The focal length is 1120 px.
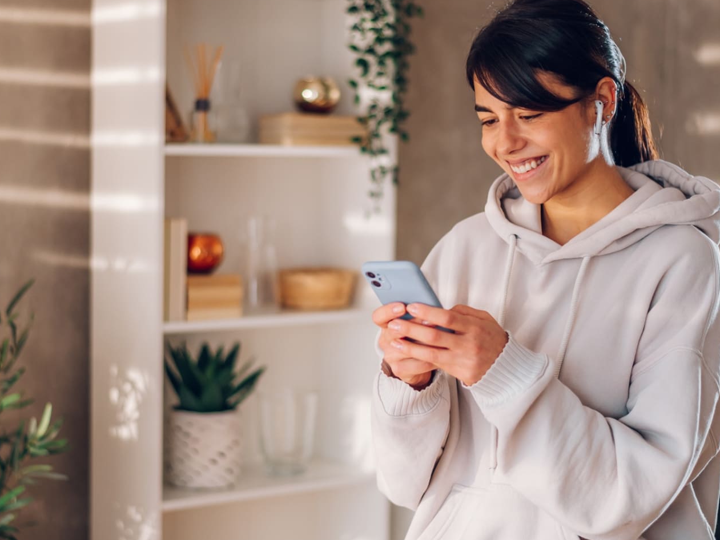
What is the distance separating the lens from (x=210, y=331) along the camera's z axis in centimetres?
310

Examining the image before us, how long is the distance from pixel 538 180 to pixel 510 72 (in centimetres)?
17

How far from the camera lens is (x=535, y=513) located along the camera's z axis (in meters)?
1.59

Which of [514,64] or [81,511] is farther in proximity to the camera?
[81,511]

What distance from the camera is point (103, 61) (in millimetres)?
2828

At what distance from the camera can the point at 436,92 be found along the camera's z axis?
11.6ft

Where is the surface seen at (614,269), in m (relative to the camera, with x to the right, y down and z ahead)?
(0.37, 0.00, 1.63)

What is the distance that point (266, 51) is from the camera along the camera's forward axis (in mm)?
3150

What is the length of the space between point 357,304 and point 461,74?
89 cm

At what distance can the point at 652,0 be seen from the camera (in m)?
4.04

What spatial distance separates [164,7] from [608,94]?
4.39ft

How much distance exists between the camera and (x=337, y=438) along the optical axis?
3.22 metres

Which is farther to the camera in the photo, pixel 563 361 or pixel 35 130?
pixel 35 130

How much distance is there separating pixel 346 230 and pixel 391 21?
0.60m

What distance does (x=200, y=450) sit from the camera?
9.31 feet

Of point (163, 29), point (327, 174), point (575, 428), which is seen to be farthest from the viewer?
point (327, 174)

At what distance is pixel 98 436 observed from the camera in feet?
9.35

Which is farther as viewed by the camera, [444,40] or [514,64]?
[444,40]

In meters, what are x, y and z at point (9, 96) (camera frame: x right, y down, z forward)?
(-0.88, -0.44, 2.81)

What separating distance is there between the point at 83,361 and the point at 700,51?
2.42m

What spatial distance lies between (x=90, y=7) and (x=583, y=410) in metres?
1.95

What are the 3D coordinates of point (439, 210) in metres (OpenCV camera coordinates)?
(0.25, -0.19, 3.60)

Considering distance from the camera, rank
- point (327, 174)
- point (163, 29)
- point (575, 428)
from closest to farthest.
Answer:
point (575, 428), point (163, 29), point (327, 174)
